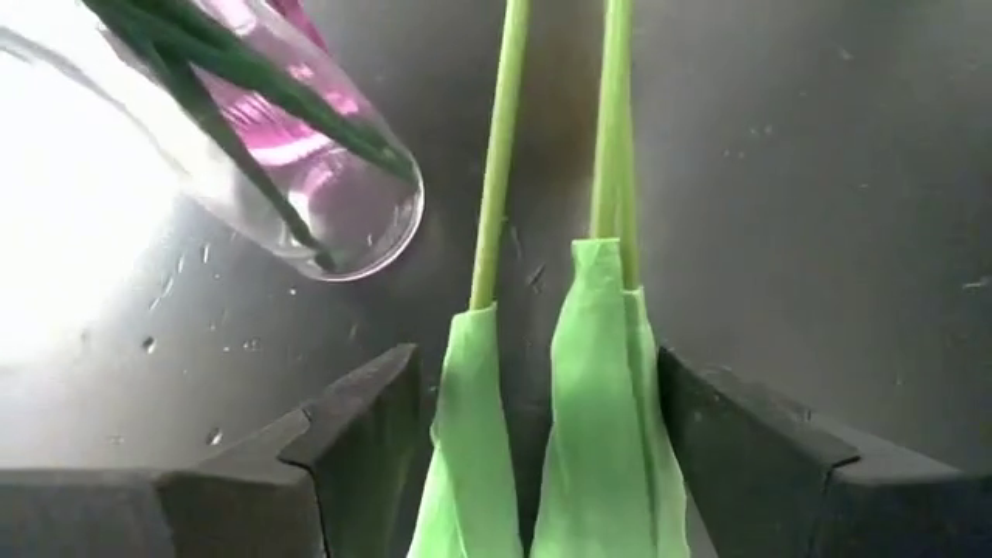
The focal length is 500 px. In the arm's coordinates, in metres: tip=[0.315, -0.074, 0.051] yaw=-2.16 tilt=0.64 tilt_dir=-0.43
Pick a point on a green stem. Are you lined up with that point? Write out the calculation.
Green stem: pixel (504, 98)
Going straight down, the gripper lands at: (545, 370)
Gap right in the picture: about -0.015 m
Gap up in the picture: about 0.108 m
Picture right, in the arm's axes = (cos(yaw), sin(yaw)) = (cos(-2.16), sin(-2.16)) = (-0.556, -0.831)
Picture up, in the arm's axes = (-sin(yaw), cos(yaw)) = (0.831, -0.556)
Move = gap right * picture right + gap up * picture up = -0.015 * (-0.556, -0.831) + 0.108 * (0.831, -0.556) = (0.098, -0.048) m
New position = tip + move = (0.315, -0.074) + (0.098, -0.048) = (0.413, -0.122) m
Length of the move = sqrt(0.098^2 + (-0.048)^2) = 0.109 m
Lined up (within 0.02 m)? 0.109 >= 0.02, so no
